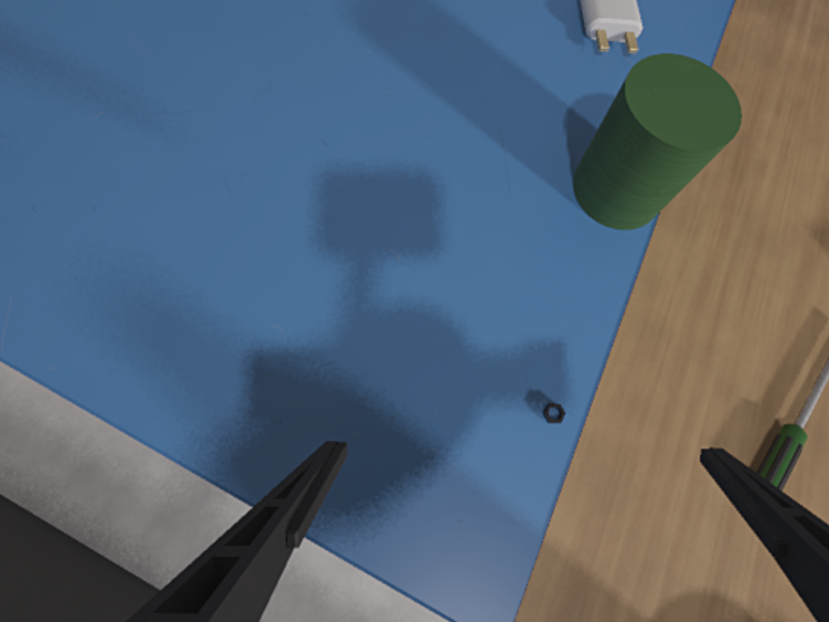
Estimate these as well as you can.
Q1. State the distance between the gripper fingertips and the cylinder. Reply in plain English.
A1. Measured from the fingertips, the cylinder is 154mm away.

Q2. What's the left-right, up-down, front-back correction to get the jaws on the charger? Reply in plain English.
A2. Getting the fingertips onto the charger requires moving 77mm right, 190mm up and 242mm forward.

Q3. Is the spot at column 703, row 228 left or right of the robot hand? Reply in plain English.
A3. In this image, the spot at column 703, row 228 sits on the gripper's right.

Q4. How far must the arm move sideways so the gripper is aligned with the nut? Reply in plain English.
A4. Measured left/right from the fingertips, the nut sits 27mm right.

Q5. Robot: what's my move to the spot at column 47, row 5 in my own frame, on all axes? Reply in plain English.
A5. To land the fingertips on the spot at column 47, row 5, translate the gripper 287mm left, 181mm up and 199mm forward.

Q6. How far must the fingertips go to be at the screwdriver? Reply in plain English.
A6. Distance from the claw tips to the screwdriver is estimated at 189mm.

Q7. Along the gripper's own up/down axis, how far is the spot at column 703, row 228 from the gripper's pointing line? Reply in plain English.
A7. In the tool frame, the spot at column 703, row 228's up/down displacement from the approach line is 43mm up.

